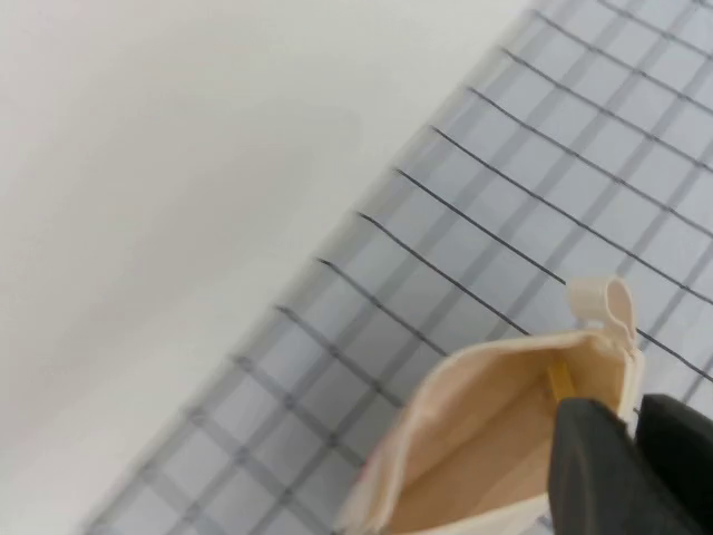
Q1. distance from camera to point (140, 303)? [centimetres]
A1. 37.7 cm.

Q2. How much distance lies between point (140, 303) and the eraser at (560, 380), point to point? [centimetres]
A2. 25.2 cm.

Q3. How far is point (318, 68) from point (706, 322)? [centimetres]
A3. 33.0 cm.

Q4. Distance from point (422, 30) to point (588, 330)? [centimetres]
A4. 24.4 cm.

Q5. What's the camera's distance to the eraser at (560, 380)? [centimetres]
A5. 41.1 cm.

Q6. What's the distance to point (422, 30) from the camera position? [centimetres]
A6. 47.4 cm.

